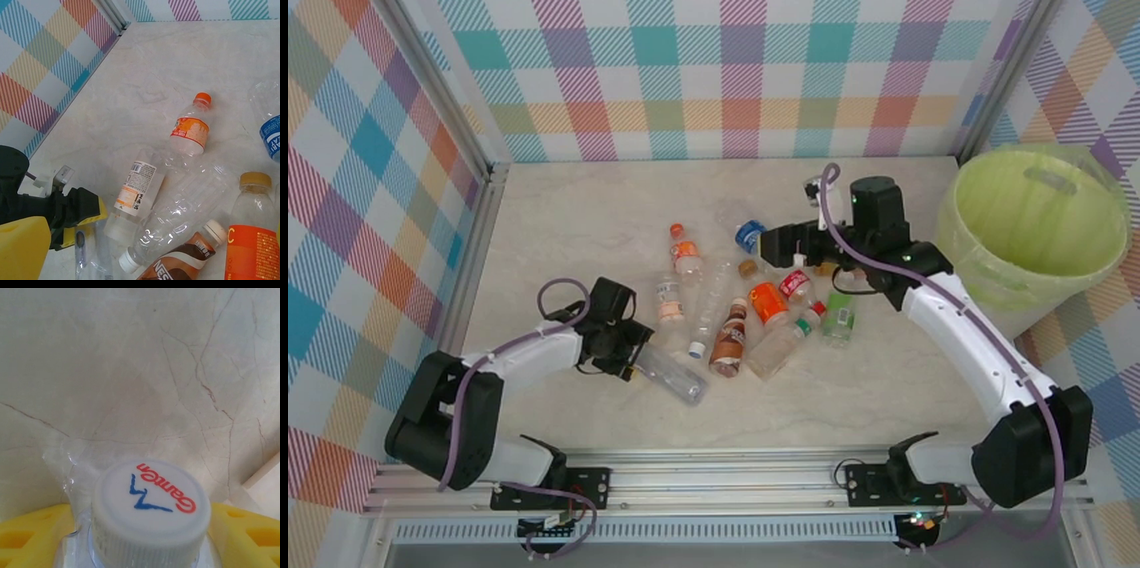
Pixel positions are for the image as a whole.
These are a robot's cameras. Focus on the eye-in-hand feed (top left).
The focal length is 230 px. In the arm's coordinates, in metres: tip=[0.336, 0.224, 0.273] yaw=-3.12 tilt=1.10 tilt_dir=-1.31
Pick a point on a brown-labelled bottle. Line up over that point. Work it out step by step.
Brown-labelled bottle: at (182, 259)
Spot straight below the gripper: (242, 266)
Error right in the image ≈ -0.074 m
Error up in the image ≈ 0.012 m
Image right, in the arm's axes = (cos(yaw), sin(yaw)) = (cos(-3.12), sin(-3.12)) = (-1.000, -0.022)
Image up, in the arm's axes = (-sin(yaw), cos(yaw)) = (0.022, -1.000)
Move = error right · image right + error up · image up = -0.074 · (-1.000, -0.022) + 0.012 · (0.022, -1.000) = (0.074, -0.010) m
Target = tip + move = (0.336, 0.224) + (0.074, -0.010) = (0.410, 0.214) m
Length of the move = √(0.074² + (-0.010)²) = 0.075 m
Lined up before moving (within 0.02 m)? 0.075 ≥ 0.02, so no
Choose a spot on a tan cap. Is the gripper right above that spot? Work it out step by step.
Tan cap: at (255, 179)
Spot straight below the gripper: (242, 266)
Error right in the image ≈ 0.034 m
Error up in the image ≈ 0.099 m
Image right, in the arm's axes = (cos(yaw), sin(yaw)) = (cos(-3.12), sin(-3.12)) = (-1.000, -0.022)
Image up, in the arm's axes = (-sin(yaw), cos(yaw)) = (0.022, -1.000)
Move = error right · image right + error up · image up = 0.034 · (-1.000, -0.022) + 0.099 · (0.022, -1.000) = (-0.032, -0.100) m
Target = tip + move = (0.336, 0.224) + (-0.032, -0.100) = (0.304, 0.124) m
Length of the move = √((-0.032)² + (-0.100)²) = 0.105 m
Lined up (within 0.02 m)? 0.105 ≥ 0.02, so no
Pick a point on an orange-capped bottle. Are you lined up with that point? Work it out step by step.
Orange-capped bottle: at (191, 125)
Spot straight below the gripper: (242, 266)
Error right in the image ≈ -0.040 m
Error up in the image ≈ 0.205 m
Image right, in the arm's axes = (cos(yaw), sin(yaw)) = (cos(-3.12), sin(-3.12)) = (-1.000, -0.022)
Image up, in the arm's axes = (-sin(yaw), cos(yaw)) = (0.022, -1.000)
Move = error right · image right + error up · image up = -0.040 · (-1.000, -0.022) + 0.205 · (0.022, -1.000) = (0.045, -0.204) m
Target = tip + move = (0.336, 0.224) + (0.045, -0.204) = (0.381, 0.020) m
Length of the move = √(0.045² + (-0.204)²) = 0.209 m
Lined up (within 0.02 m)? 0.209 ≥ 0.02, so no
